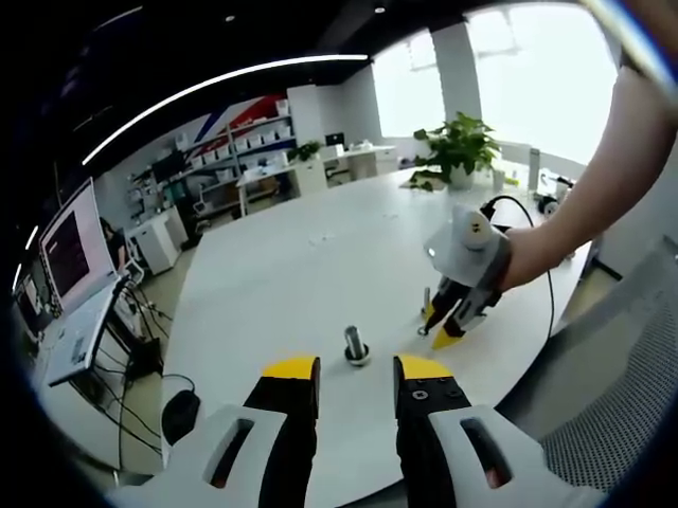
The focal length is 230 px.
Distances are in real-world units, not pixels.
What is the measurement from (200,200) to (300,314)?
5.031 m

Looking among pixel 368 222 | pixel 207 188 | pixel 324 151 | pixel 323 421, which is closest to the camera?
pixel 323 421

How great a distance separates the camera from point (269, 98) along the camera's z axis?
4.424 meters

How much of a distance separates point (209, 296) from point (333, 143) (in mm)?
3870

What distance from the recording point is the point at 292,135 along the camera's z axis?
16.226 feet

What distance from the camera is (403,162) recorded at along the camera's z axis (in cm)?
369.5

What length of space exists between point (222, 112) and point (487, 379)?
21.194 feet

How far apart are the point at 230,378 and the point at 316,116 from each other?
240.53 inches

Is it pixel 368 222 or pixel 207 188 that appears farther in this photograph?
pixel 207 188

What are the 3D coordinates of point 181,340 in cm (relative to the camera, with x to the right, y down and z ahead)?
(-38.4, 18.4, 36.9)

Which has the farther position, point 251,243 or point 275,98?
point 275,98

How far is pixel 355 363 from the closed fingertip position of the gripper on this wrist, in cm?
19.0

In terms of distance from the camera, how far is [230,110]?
4150 mm

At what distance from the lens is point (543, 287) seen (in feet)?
1.104

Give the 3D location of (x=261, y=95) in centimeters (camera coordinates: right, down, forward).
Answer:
(-235.8, -416.5, 429.1)

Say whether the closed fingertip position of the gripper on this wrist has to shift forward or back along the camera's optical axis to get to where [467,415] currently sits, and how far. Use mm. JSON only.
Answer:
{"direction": "back", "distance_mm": 70}

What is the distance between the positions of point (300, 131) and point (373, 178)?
4807 millimetres

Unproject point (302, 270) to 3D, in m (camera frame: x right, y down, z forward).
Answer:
(-0.123, 0.030, 0.539)

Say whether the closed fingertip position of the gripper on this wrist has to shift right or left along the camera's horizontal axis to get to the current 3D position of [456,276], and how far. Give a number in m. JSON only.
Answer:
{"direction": "right", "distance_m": 0.105}

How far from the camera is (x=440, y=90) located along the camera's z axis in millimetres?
2468

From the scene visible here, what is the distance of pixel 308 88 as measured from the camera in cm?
454.5

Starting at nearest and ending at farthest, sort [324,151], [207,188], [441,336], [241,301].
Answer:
1. [441,336]
2. [241,301]
3. [324,151]
4. [207,188]

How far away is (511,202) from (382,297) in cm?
72.1

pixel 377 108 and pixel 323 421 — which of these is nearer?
pixel 323 421

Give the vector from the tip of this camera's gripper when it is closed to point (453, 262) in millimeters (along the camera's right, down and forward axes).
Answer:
(99, -46, 76)

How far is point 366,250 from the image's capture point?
22.66 inches

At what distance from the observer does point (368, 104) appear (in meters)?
4.130
